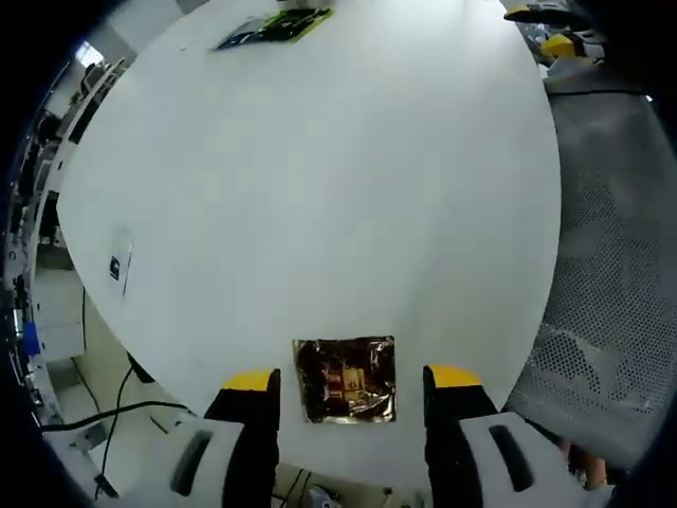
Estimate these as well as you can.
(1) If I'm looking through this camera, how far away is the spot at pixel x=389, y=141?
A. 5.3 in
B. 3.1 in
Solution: A
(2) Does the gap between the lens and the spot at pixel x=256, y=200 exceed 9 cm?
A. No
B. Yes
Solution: B
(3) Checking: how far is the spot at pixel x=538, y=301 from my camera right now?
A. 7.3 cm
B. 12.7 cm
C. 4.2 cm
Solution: B
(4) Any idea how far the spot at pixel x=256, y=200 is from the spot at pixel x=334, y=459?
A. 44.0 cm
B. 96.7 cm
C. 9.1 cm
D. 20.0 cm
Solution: D
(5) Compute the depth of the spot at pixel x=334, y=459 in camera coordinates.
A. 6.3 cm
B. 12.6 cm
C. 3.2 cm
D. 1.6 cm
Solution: B
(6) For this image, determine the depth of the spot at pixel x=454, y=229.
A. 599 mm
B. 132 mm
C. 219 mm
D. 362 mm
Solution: B
